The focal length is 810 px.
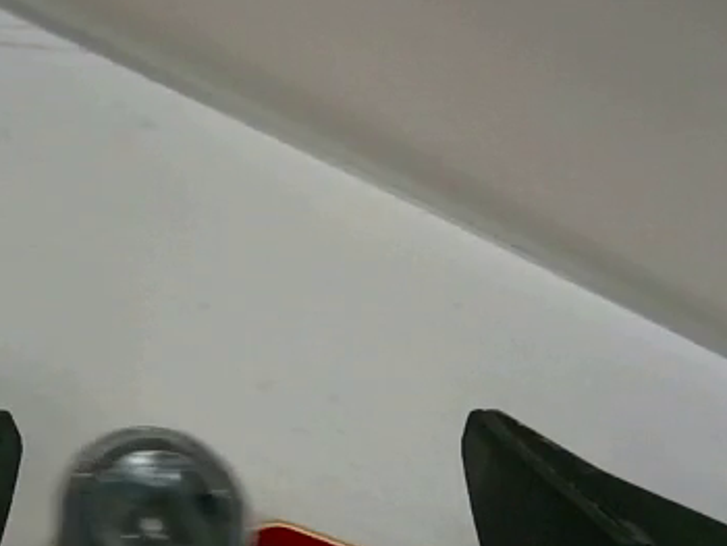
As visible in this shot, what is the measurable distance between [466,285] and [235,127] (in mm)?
202

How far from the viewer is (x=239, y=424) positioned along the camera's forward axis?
432mm

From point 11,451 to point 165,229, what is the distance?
35.8 centimetres

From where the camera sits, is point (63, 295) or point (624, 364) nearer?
point (63, 295)

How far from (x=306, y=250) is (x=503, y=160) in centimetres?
18.7

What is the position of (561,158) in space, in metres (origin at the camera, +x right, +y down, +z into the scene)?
(0.145, -0.084, 0.633)

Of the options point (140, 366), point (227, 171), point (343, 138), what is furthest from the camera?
point (343, 138)

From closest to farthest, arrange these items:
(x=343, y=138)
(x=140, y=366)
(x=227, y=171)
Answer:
1. (x=140, y=366)
2. (x=227, y=171)
3. (x=343, y=138)

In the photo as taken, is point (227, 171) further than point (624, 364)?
No

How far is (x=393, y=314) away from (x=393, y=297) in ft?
0.046

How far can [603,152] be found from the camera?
24.68 inches

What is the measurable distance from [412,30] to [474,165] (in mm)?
123

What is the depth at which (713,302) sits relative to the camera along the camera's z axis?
2.369ft

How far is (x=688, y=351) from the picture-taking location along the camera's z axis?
2.304 ft

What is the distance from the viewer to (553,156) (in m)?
0.634

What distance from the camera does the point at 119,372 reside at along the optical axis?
0.413 metres

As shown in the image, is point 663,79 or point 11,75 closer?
point 11,75

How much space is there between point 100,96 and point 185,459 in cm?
34.8

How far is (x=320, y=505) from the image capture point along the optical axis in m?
0.428

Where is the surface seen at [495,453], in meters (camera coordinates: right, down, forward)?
(0.021, 0.029, 0.131)

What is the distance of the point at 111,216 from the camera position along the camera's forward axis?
18.66 inches

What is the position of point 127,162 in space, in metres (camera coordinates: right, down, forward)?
(-0.150, -0.070, 0.507)

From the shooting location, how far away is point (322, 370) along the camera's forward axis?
48.6 centimetres
